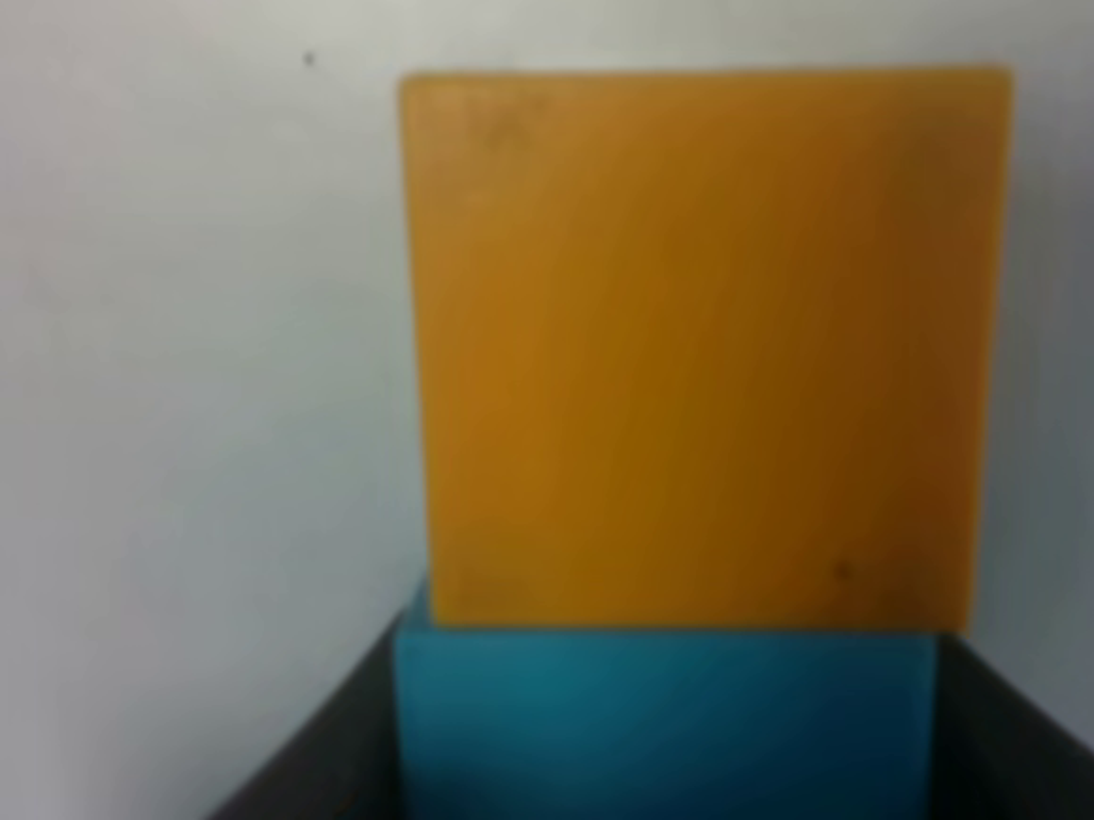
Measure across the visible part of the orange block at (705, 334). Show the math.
Physical size ≈ 4.2 cm
Opposite edges: (705, 76), (705, 624)
Apparent size = 624 - 76 = 548 px
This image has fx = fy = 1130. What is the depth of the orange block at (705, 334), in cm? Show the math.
Distance from the camera = focal length × physical size / apparent size = 1130 × 4.2 / 548 = 8.7 cm
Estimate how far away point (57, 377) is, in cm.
10.8
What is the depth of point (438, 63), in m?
0.102
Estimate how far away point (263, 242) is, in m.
0.105
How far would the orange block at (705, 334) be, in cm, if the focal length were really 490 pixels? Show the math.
Distance from the camera = focal length × physical size / apparent size = 490 × 4.2 / 548 = 3.8 cm
